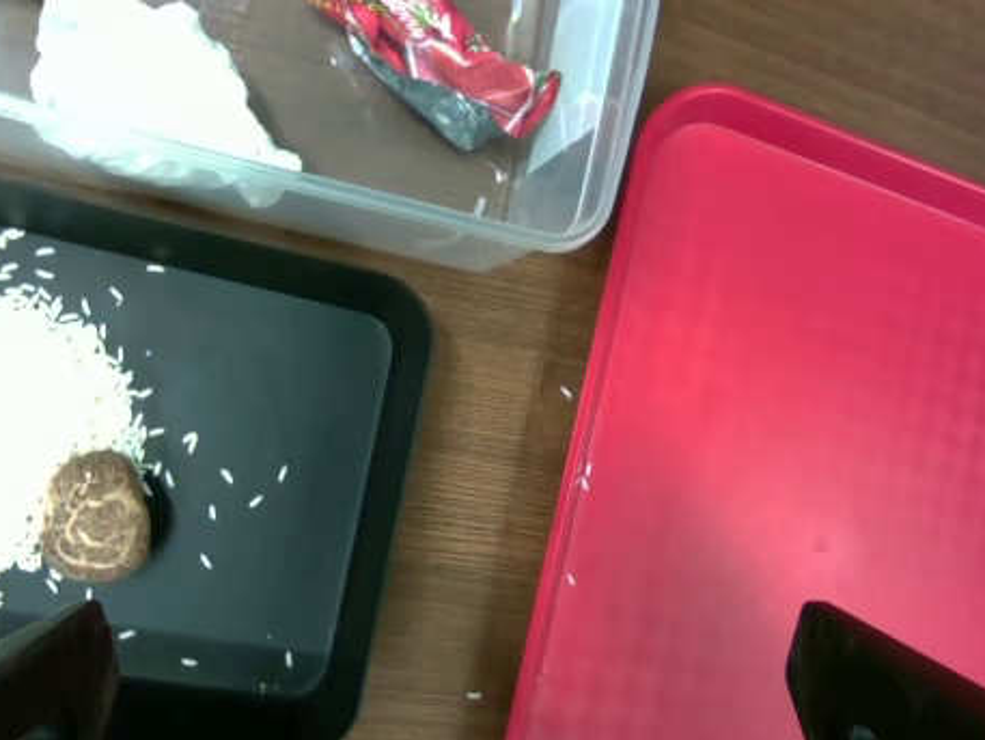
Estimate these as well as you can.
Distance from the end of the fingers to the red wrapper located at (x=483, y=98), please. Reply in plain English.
Distance from the fingertips to the red wrapper located at (x=483, y=98): 24.6 centimetres.
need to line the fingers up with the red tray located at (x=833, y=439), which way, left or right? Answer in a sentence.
Horizontally, the red tray located at (x=833, y=439) is offset from the gripper to the right.
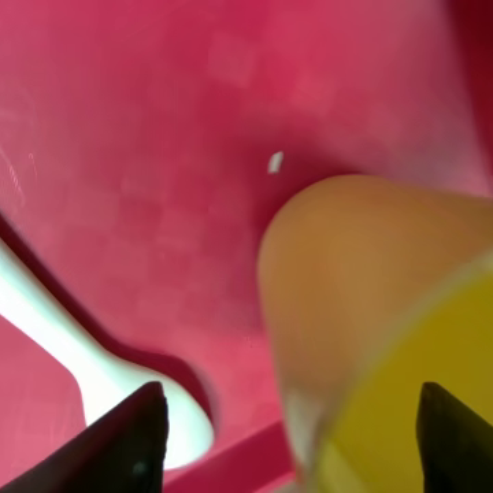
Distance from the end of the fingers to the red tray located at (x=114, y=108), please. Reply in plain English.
Distance from the fingertips to the red tray located at (x=114, y=108): 8.6 centimetres.
